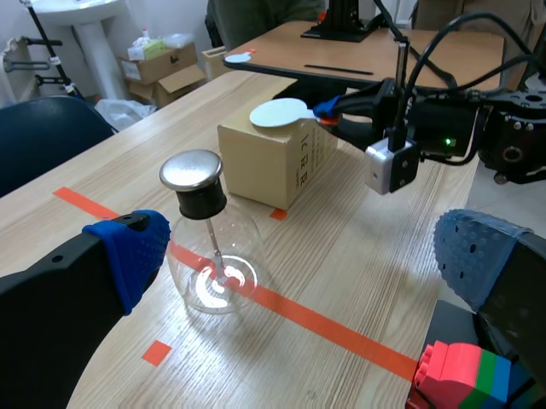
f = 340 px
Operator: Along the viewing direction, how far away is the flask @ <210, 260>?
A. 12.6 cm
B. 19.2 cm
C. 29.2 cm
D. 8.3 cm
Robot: C
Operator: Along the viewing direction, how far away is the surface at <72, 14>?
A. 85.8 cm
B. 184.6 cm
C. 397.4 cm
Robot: B
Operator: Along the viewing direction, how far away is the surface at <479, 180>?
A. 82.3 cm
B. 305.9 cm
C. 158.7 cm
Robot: C
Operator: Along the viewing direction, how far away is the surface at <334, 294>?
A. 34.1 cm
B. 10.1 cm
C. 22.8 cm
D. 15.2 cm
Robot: A
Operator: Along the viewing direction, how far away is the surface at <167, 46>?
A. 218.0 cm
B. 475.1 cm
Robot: A
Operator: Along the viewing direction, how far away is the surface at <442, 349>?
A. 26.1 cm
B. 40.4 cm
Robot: A
